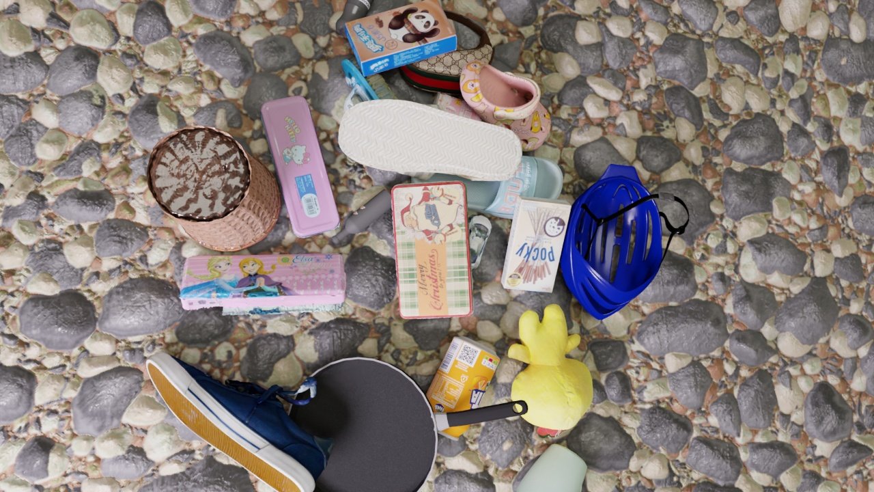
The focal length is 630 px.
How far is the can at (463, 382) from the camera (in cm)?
94.8
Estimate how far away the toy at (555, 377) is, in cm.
97.0
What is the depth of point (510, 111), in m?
0.922
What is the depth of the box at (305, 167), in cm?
95.7
